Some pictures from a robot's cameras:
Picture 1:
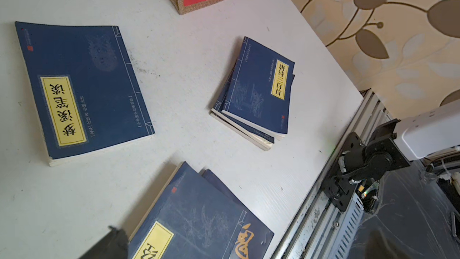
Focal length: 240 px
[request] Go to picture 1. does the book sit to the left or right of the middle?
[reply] left
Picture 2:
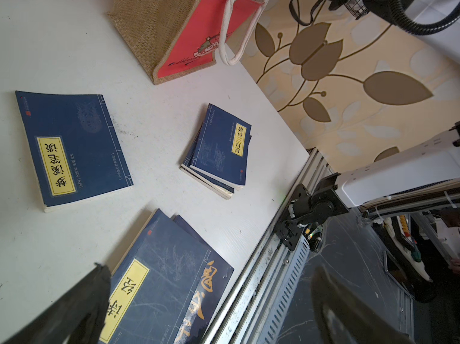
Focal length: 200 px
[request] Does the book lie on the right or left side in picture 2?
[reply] left
